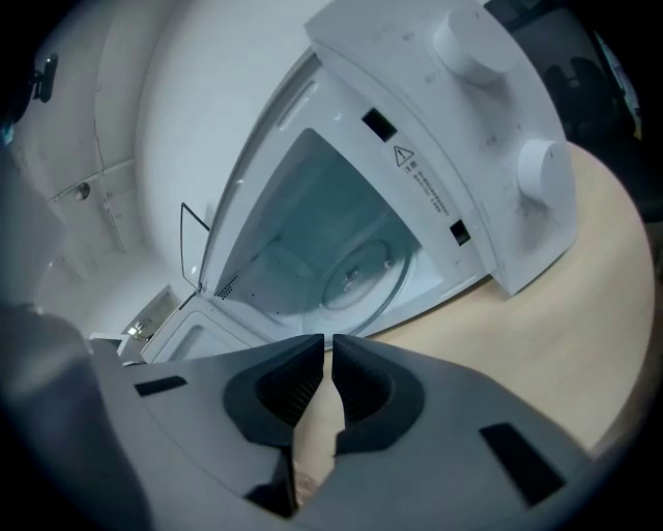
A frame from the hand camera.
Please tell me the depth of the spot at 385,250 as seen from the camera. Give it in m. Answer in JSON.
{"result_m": 0.28}
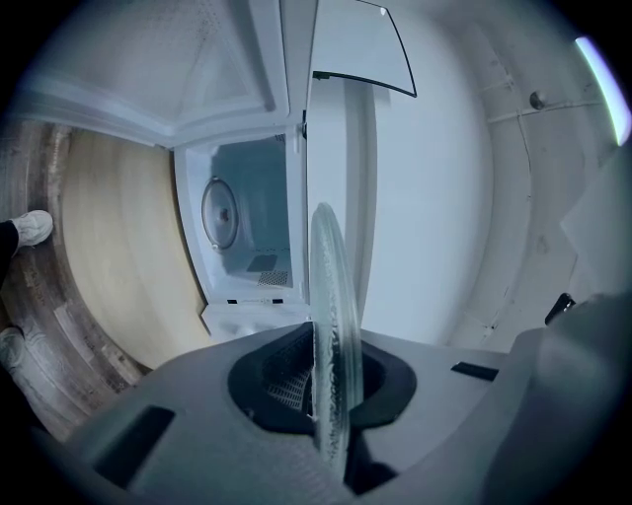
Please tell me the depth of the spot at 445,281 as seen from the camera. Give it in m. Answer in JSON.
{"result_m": 1.20}
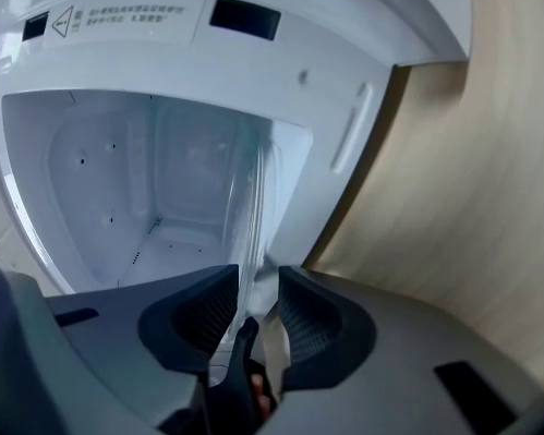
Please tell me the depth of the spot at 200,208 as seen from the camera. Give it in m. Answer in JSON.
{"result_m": 0.36}
